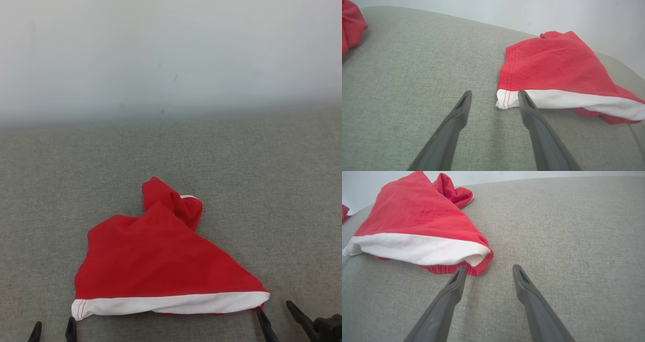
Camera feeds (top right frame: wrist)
Measured from the camera, the garment at x=555, y=63 is 17.6 cm away.
A straight line from the spot at pixel x=482, y=78 to the garment at x=555, y=63 would be 11.7 cm long.
In the depth comparison of the spot at pixel x=550, y=74 and the spot at pixel x=477, y=141, the closer one is the spot at pixel x=477, y=141.
Of the spot at pixel x=568, y=65 and the spot at pixel x=414, y=14, the lower depth value goes to the spot at pixel x=568, y=65.
Between the spot at pixel x=568, y=65 and the spot at pixel x=574, y=135, the distance is 10.4 cm.
Along the camera's viewing axis, the spot at pixel x=383, y=31 is 20.6 cm out.
The spot at pixel x=574, y=135 appears at a camera distance of 16.3 cm.
